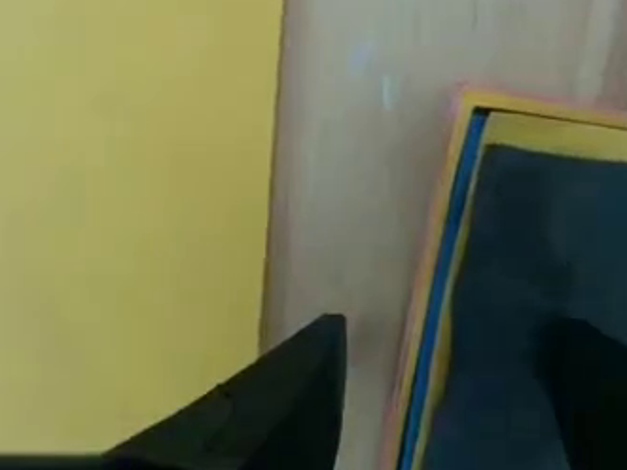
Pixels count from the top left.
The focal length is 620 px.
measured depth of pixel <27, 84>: 0.12 m
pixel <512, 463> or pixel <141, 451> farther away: Pixel <512, 463>
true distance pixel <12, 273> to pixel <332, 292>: 0.06 m
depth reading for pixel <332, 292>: 0.11 m
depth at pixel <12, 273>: 0.12 m
